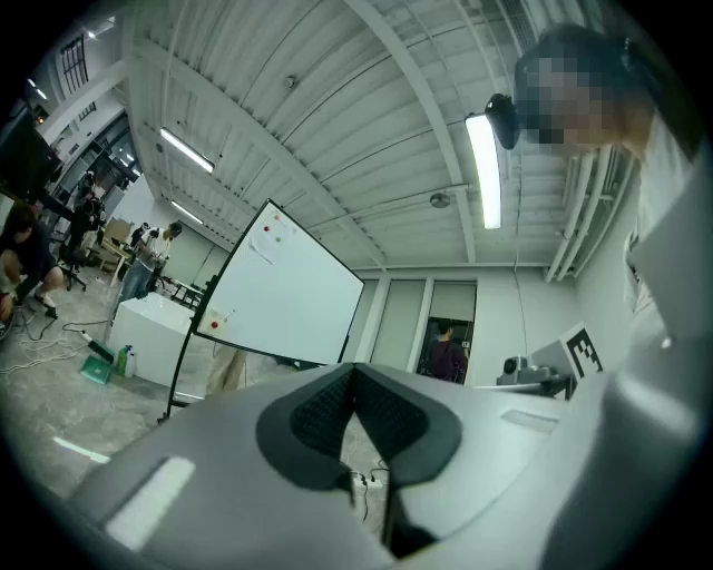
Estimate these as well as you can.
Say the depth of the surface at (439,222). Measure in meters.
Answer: 2.033 m
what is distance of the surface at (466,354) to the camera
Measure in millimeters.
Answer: 1966 mm
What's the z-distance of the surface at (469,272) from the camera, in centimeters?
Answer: 240.7 cm
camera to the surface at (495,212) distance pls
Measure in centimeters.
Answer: 124.7 cm
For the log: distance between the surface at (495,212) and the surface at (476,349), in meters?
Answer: 1.730 m
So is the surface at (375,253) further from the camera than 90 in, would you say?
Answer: yes
